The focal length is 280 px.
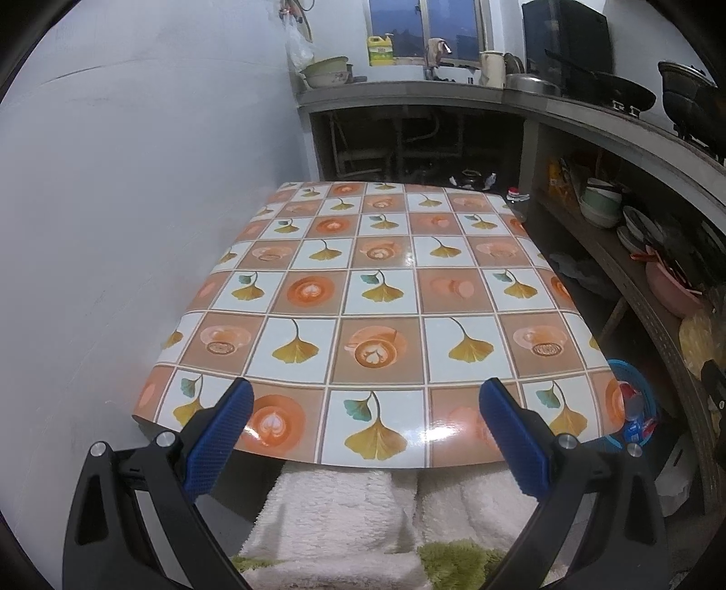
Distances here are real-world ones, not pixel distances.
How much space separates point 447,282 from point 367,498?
288 mm

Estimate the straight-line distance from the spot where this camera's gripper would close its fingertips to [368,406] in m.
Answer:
0.14

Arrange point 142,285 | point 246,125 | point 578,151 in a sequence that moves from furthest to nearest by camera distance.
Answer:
point 578,151
point 246,125
point 142,285

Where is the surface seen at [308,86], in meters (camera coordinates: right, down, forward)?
(-0.252, -1.012, 0.984)

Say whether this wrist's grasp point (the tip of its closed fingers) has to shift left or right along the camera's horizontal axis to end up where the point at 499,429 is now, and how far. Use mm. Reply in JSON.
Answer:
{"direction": "right", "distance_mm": 51}

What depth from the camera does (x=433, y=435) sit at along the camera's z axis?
22.2cm

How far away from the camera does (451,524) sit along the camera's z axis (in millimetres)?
202

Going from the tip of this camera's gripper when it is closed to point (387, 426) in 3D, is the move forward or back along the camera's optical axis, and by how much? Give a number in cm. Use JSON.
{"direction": "forward", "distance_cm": 10.3}

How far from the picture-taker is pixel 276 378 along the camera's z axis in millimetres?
279

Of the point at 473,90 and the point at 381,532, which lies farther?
the point at 473,90

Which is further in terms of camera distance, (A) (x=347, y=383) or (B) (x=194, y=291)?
(B) (x=194, y=291)

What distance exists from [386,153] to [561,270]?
1.16m

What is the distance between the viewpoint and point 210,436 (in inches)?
2.83

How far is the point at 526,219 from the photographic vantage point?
1.05 metres

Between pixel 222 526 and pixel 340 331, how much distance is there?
493 mm

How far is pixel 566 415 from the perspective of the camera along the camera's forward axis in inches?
8.20

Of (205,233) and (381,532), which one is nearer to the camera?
(381,532)

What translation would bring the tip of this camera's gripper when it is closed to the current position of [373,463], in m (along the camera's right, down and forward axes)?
(0.009, 0.100, 0.081)

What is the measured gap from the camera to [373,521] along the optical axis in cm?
18.5

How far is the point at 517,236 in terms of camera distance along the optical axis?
1.485 ft

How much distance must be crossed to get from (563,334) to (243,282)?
0.46 m

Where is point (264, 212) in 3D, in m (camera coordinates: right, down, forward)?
(-0.238, -0.225, 0.620)

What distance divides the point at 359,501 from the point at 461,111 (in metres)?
1.54

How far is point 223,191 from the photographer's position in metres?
0.51

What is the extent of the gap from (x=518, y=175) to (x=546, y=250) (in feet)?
1.49

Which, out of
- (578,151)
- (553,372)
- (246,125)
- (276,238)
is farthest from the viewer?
(578,151)

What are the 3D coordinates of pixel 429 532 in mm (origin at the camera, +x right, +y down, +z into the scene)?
(68, 231, 209)
